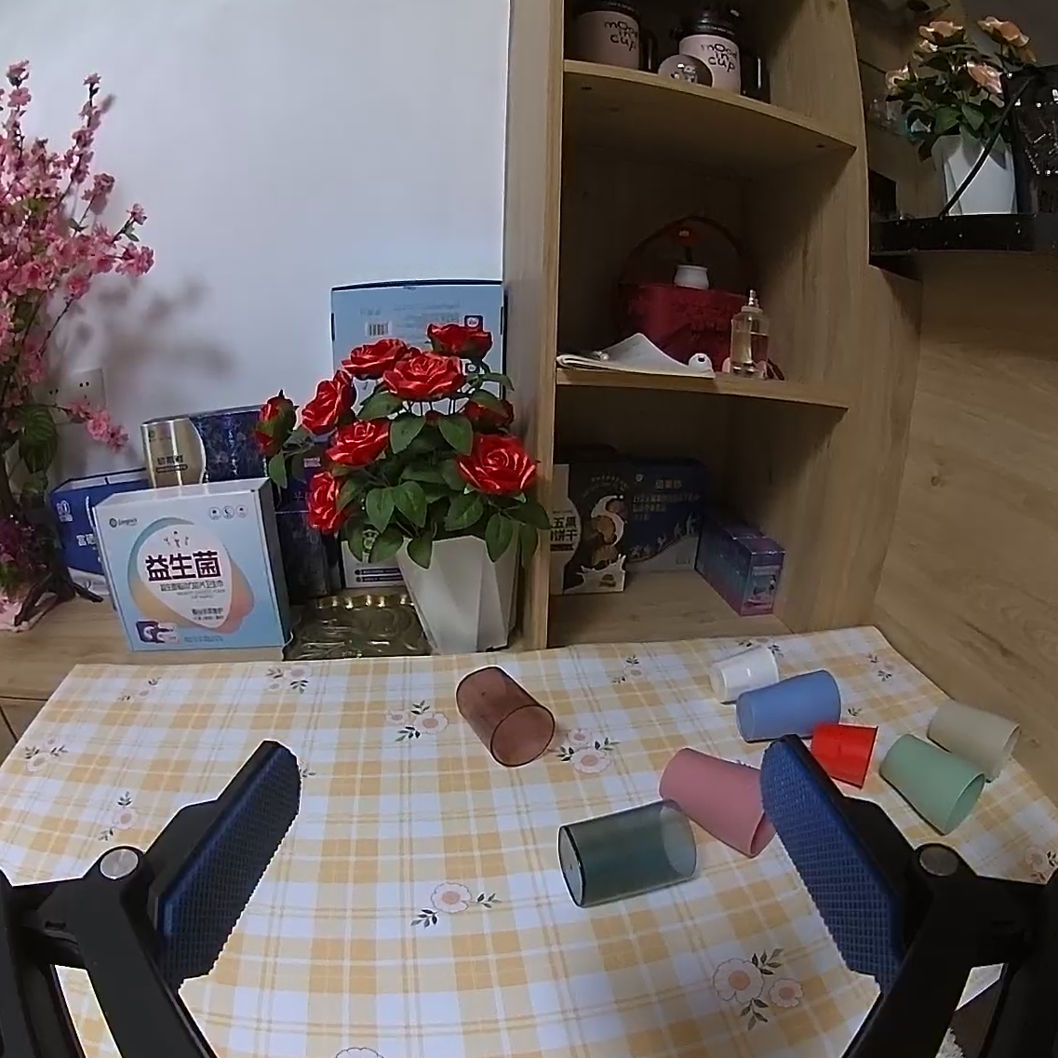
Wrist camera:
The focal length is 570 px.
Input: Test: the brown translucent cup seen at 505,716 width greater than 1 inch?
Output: Yes.
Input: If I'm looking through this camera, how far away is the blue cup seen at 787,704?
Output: The camera is 54.7 centimetres from the blue cup seen at 787,704.
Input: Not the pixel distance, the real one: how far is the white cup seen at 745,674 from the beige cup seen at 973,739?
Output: approx 29.3 centimetres
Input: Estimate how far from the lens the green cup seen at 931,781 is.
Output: Its depth is about 42.5 centimetres.
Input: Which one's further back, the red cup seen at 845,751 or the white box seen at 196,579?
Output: The white box sits farther back.
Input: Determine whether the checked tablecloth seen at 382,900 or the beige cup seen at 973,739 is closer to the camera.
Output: It's the checked tablecloth.
